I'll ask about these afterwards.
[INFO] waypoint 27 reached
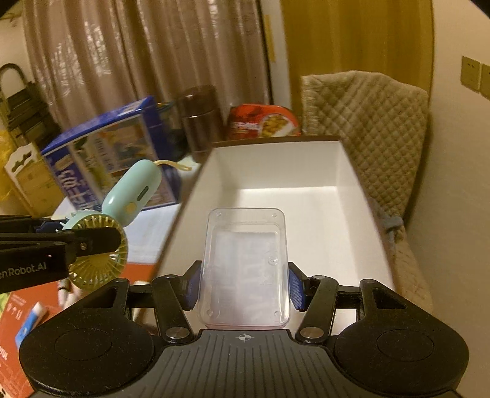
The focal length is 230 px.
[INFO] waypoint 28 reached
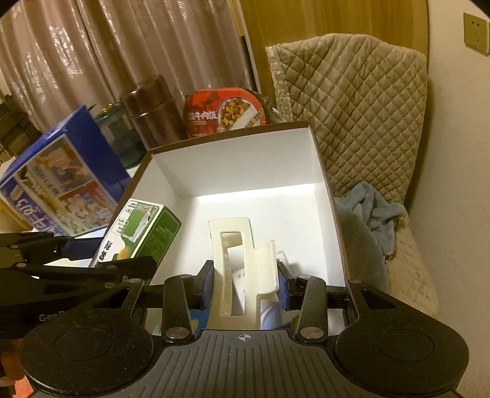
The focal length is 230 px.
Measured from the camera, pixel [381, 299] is 6.9 centimeters away.
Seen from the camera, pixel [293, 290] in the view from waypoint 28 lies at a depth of 9.8 centimeters.
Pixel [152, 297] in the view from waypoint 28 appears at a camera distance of 8.3 centimeters.
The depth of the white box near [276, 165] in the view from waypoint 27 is 43.5 centimeters.
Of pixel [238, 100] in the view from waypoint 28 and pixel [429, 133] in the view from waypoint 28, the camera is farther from pixel [429, 133] in the view from waypoint 28.
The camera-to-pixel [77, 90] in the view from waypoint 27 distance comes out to 121.9 centimeters.
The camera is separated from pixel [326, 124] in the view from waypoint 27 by 57.2 centimeters.
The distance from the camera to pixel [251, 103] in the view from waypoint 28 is 39.6 centimeters.
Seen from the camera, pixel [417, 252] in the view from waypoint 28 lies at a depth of 53.3 centimeters.
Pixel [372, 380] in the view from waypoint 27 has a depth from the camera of 3.5 centimeters.
